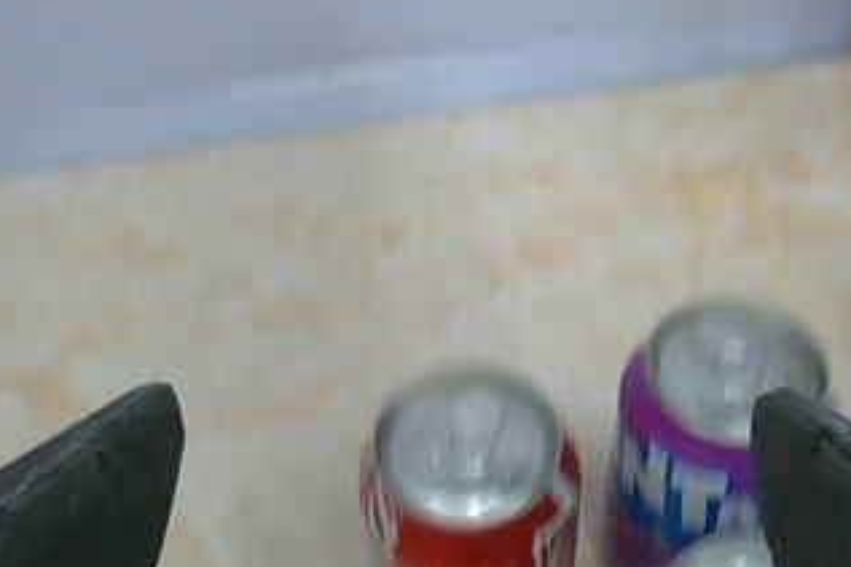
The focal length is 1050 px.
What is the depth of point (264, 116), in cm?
58.8
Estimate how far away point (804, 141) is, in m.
0.547
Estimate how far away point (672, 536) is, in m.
0.325
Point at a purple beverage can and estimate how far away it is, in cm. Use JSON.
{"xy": [680, 468], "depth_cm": 30.1}
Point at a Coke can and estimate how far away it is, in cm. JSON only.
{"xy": [473, 468], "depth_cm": 28.9}
